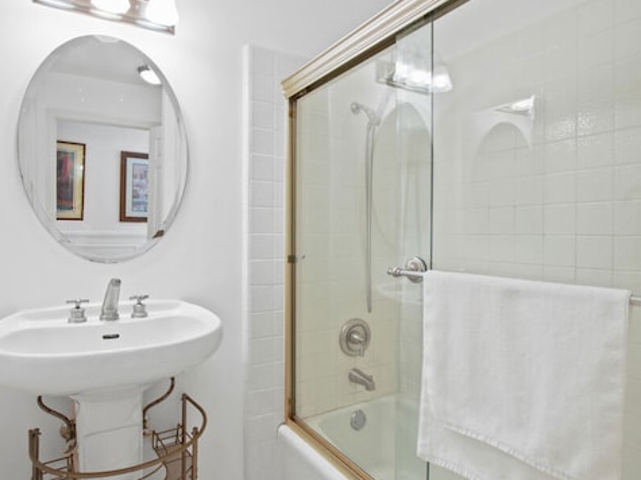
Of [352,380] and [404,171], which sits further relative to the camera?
[352,380]

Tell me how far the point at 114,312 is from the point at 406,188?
104cm

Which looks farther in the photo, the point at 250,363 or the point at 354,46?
the point at 250,363

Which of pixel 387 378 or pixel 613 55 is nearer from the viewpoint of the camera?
pixel 613 55

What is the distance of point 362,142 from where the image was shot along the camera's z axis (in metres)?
1.65

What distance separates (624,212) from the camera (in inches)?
49.8

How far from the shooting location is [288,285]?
1874mm

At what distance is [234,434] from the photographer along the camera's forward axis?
70.1 inches

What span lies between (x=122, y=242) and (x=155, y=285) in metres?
0.20

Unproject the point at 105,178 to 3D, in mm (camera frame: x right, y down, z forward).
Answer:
(-775, -222, 1551)

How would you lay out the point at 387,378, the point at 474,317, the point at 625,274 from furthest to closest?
the point at 387,378 → the point at 625,274 → the point at 474,317

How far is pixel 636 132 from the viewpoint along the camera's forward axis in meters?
1.25

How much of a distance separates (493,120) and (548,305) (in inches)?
32.9

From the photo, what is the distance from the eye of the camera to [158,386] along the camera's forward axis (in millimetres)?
1609

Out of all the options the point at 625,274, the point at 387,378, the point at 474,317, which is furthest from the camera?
the point at 387,378

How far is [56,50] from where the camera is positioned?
4.69ft

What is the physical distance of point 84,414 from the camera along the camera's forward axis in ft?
4.13

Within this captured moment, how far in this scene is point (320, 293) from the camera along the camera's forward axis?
178cm

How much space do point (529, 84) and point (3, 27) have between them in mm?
1728

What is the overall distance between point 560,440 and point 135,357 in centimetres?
100

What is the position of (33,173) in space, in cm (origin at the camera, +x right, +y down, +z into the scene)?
(-95, -22, 141)

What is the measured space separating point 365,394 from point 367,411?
6cm

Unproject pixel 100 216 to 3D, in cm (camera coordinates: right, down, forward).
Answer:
(-79, -8, 153)
